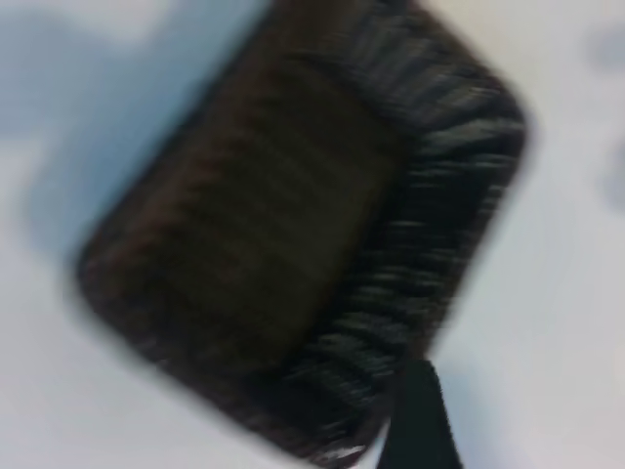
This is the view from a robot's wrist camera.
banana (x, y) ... no banana visible
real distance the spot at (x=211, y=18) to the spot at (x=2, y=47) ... 0.133 metres
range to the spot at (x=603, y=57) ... 0.488 metres
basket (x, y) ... (x=293, y=225)
